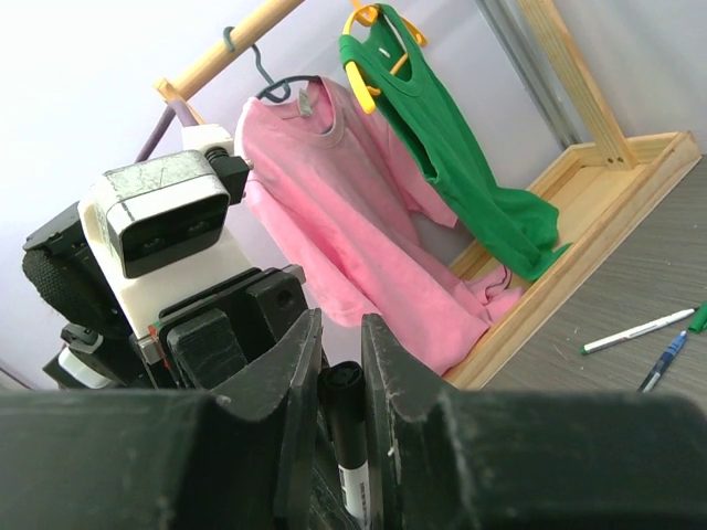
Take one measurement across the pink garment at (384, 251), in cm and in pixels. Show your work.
True size ≈ 42.5 cm
Edges: (261, 101), (467, 353)
Apparent size = √((467 − 261)² + (353 − 101)²) = 325 px
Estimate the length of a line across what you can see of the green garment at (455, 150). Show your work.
True size ≈ 41.6 cm
Edges: (365, 40), (549, 265)
Apparent size = √((549 − 365)² + (265 − 40)²) = 291 px
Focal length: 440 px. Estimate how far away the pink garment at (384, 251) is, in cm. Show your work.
Depth = focal length × true size / apparent size = 440 × 42.5 / 325 = 57.5 cm
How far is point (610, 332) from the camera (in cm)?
54.4
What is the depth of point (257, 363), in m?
0.096
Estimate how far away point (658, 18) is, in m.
0.598
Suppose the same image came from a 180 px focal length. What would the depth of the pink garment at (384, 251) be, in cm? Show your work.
Depth = focal length × true size / apparent size = 180 × 42.5 / 325 = 23.5 cm
